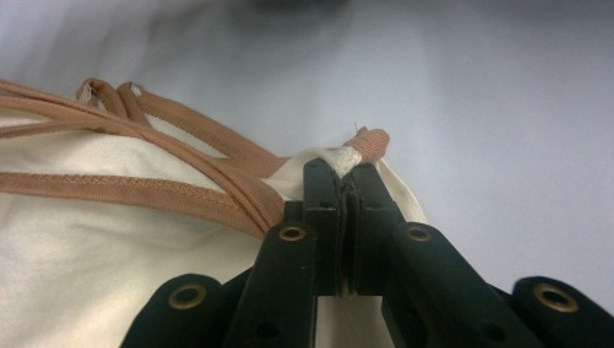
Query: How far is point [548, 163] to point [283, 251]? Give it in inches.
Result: 4.5 in
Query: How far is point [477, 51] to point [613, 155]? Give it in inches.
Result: 2.7 in
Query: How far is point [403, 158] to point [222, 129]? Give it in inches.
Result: 3.2 in
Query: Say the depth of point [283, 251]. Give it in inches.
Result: 2.6 in
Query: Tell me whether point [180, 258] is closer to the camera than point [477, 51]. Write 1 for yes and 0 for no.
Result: 1
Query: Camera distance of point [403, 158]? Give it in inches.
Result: 5.1 in
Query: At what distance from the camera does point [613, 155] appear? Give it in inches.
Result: 4.7 in
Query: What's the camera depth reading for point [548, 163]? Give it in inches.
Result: 4.8 in
